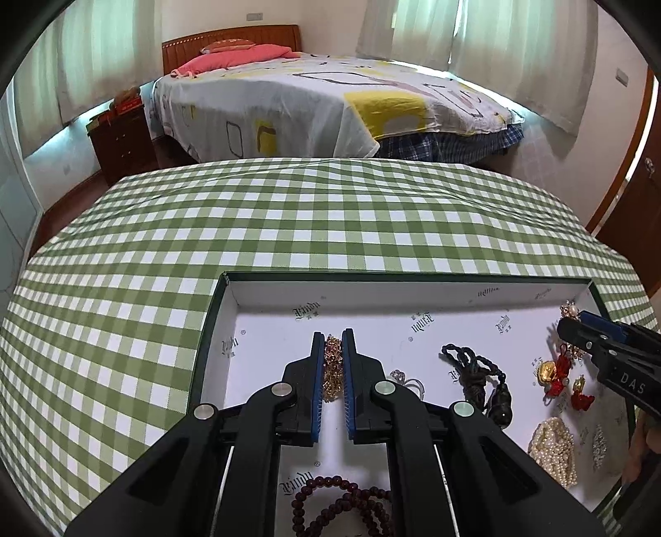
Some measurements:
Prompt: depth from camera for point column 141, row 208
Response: 23.2 cm

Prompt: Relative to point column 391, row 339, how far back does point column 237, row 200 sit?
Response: 8.4 cm

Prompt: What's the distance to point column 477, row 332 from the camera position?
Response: 15.8 cm

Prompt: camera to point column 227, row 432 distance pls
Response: 5.7 cm

